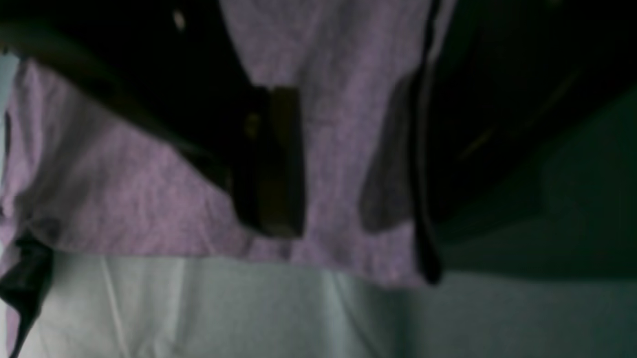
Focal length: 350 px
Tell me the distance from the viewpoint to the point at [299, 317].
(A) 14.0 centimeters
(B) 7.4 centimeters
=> (A)
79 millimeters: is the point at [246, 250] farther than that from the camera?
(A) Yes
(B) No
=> (A)
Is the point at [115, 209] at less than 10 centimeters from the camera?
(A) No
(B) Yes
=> (A)
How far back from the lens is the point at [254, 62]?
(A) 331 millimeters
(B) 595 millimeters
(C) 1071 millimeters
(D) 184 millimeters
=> (D)
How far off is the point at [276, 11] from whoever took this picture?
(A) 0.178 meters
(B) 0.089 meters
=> (A)
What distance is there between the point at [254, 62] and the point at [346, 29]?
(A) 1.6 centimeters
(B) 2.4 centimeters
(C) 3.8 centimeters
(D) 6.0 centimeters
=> (D)
